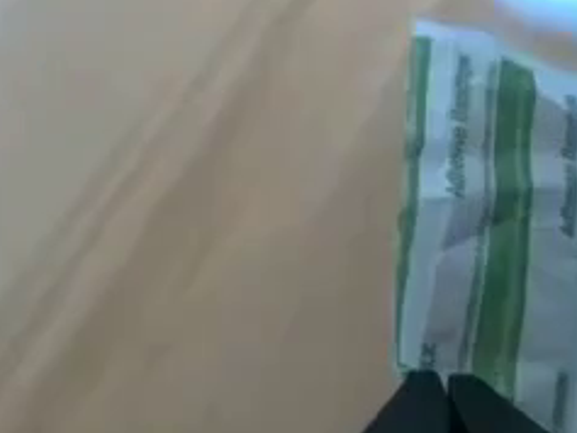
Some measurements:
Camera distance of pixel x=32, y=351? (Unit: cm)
15.2 centimeters
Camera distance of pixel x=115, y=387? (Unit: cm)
14.7 centimeters
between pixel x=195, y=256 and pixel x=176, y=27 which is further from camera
Pixel x=176, y=27
